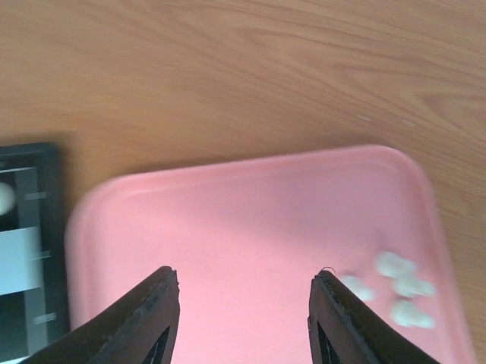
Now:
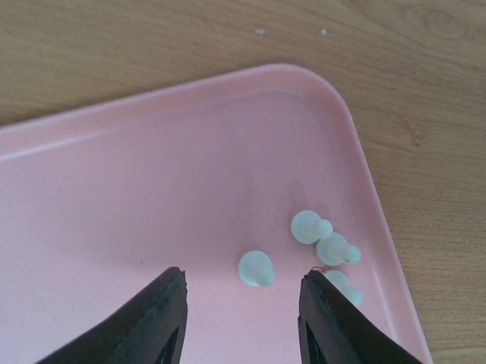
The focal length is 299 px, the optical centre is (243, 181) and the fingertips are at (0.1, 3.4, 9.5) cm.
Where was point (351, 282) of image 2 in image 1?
[417, 312]
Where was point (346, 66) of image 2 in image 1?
[426, 151]
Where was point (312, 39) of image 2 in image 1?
[402, 128]
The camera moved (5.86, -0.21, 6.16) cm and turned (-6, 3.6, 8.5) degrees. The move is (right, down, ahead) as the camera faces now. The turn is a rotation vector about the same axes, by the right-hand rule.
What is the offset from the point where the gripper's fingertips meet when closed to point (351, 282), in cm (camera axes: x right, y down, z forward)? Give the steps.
Same point in image 1: (417, 312)
Lens distortion: small
Corrected for the turn = (417, 312) rotated by (6, -3.6, -8.5) degrees = (401, 249)
Parallax in x = 401 - 351 = 50 px
Pixels from centre = 401 - 243 = 158 px
Depth = (focal length * move right - pixels from centre * move ahead) / parallax = (299 * 5.86 - 158 * 6.16) / 50 = (1752.14 - 973.28) / 50 = 778.86 / 50 = 15.6 cm
Right of the camera = (x - centre x) * depth / focal length = (351 - 243) * 15.6 / 299 = 5.6 cm
Down from the camera = (y - centre y) * depth / focal length = (282 - 181) * 15.6 / 299 = 5.3 cm
From the fingertips = (right, down, depth) - fingertips = (5.6, 5.3, 15.6) - (0.1, 3.4, 9.5) = (5.5, 1.9, 6.1) cm
Is that point where the fingertips would close? no
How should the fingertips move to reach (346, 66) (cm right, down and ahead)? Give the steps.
Same point in image 1: (426, 151)
Lens distortion: small
Corrected for the turn = (426, 151) rotated by (6, -3.6, -8.5) degrees = (396, 95)
Parallax in x = 396 - 346 = 50 px
Pixels from centre = 396 - 243 = 153 px
Depth = (focal length * move right - pixels from centre * move ahead) / parallax = (299 * 5.86 - 153 * 6.16) / 50 = (1752.14 - 942.48) / 50 = 809.66 / 50 = 16.2 cm
Right of the camera = (x - centre x) * depth / focal length = (346 - 243) * 16.2 / 299 = 5.6 cm
Down from the camera = (y - centre y) * depth / focal length = (66 - 181) * 16.2 / 299 = -6.2 cm
From the fingertips = (right, down, depth) - fingertips = (5.6, -6.2, 16.2) - (0.1, 3.4, 9.5) = (5.5, -9.6, 6.7) cm
Is that point where the fingertips would close? no
